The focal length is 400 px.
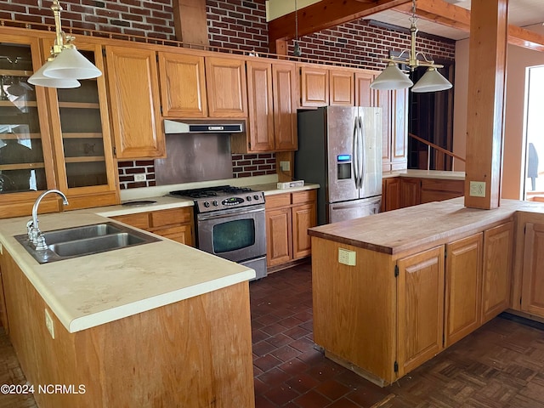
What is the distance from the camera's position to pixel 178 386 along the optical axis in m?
1.42

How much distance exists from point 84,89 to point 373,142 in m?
3.19

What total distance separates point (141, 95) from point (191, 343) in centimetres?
267

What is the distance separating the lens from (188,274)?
1.52 metres

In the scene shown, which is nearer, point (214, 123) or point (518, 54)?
point (214, 123)

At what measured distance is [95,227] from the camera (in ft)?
8.22

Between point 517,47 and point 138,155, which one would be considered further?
point 517,47

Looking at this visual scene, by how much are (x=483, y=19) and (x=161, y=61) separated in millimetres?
2656

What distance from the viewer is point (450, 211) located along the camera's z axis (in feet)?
9.73

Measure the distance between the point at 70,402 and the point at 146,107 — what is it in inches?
106

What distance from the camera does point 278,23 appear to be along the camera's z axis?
15.4 feet

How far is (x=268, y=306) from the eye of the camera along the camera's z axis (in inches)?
134

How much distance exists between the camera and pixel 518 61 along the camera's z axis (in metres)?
6.60

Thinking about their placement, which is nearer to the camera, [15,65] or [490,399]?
[490,399]

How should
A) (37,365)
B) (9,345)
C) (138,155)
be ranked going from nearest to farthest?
(37,365) < (9,345) < (138,155)

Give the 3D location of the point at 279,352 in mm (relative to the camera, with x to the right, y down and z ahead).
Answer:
(48, 992, 2648)

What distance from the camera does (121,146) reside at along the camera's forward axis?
342 cm

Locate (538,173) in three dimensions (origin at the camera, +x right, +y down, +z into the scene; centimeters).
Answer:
(469, -53, 697)

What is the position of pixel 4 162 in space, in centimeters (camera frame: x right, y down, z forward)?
(-201, -31, 297)

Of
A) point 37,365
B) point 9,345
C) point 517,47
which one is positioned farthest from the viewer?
point 517,47

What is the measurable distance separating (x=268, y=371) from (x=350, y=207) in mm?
2619

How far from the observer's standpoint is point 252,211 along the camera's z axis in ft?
12.9

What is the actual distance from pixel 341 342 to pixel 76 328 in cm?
165
